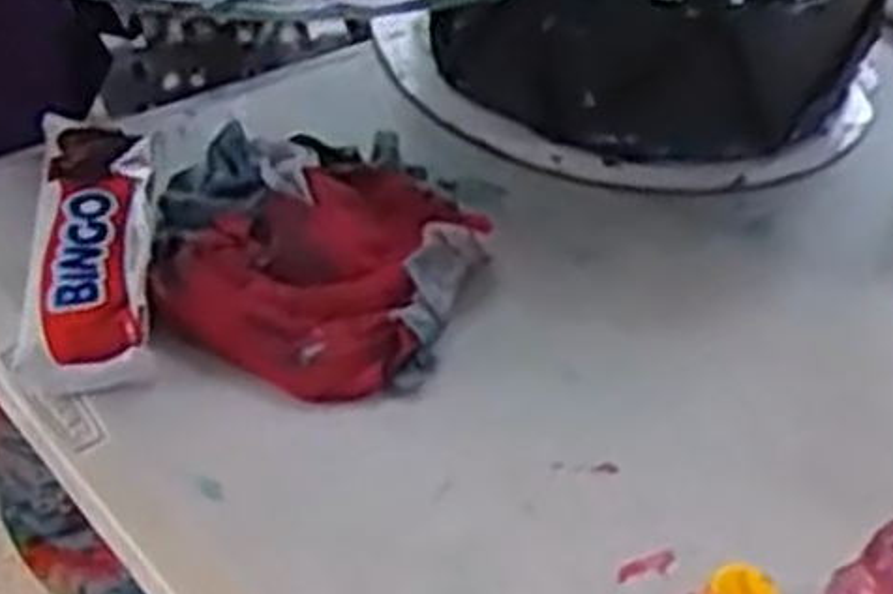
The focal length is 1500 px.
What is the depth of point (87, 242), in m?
0.583
